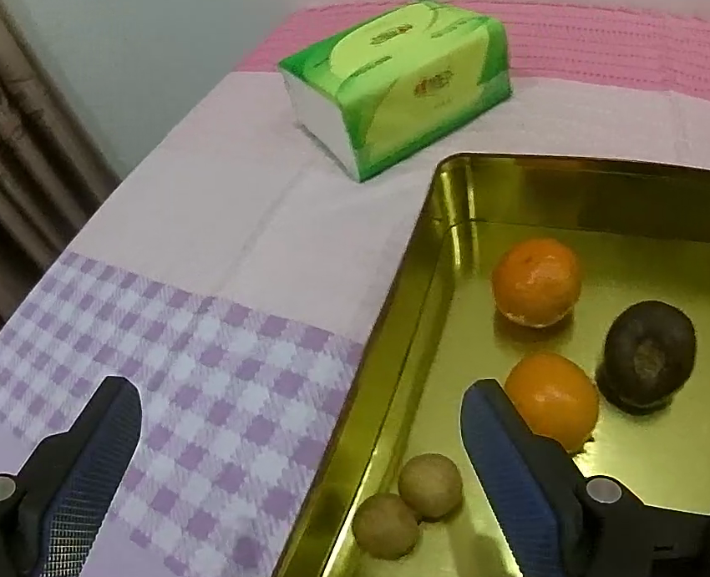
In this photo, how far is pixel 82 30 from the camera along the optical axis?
72.9 cm

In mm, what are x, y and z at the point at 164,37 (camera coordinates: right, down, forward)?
(-283, -379, 675)

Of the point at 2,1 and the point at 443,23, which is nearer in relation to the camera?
the point at 443,23

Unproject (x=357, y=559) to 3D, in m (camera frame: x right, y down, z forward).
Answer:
(0.003, 0.108, 0.185)

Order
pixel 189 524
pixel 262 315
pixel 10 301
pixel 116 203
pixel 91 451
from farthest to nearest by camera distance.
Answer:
pixel 10 301 > pixel 116 203 > pixel 262 315 > pixel 189 524 > pixel 91 451

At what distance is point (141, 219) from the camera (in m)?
0.36

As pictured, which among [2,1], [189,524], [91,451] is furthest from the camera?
[2,1]

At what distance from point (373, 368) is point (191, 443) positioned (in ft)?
0.35

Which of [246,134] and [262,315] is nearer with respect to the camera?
[262,315]

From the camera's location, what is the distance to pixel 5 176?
86.3 centimetres

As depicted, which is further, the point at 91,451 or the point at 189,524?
the point at 189,524

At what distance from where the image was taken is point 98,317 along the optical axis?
309 millimetres

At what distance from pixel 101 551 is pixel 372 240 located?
0.730ft

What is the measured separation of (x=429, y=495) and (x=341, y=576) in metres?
0.05

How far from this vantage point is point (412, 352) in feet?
0.77

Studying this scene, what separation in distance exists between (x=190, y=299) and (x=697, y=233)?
0.29 meters

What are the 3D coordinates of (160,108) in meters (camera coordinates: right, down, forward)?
(-0.340, -0.317, 0.823)

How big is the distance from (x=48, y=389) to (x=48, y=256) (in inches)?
34.48

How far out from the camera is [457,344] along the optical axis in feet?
0.77

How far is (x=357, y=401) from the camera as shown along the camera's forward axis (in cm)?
18.3

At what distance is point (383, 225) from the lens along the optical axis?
0.30 metres

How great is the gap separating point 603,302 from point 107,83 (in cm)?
91.7

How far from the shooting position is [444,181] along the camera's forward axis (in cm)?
24.8
